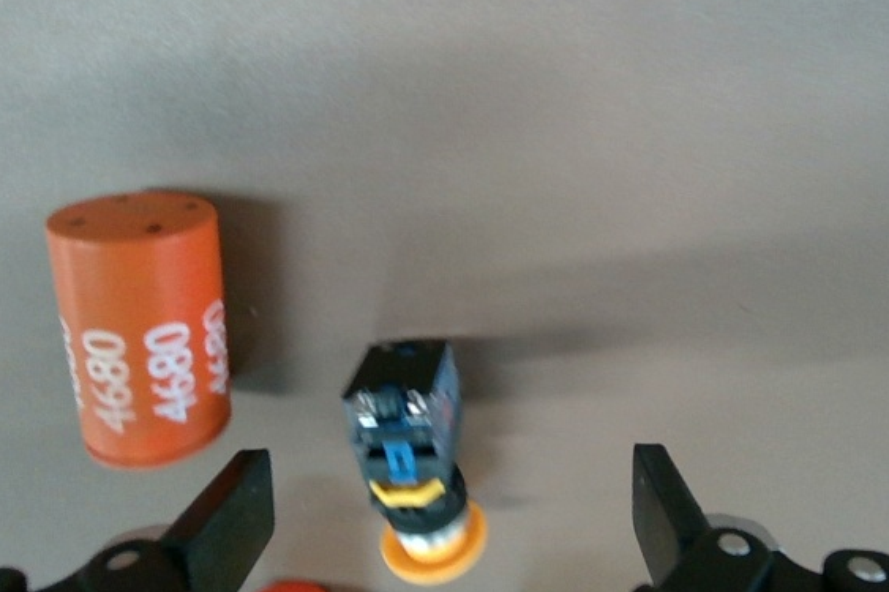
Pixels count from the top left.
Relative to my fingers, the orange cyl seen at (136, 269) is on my left.
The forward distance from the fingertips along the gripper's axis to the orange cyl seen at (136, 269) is 13 millimetres.
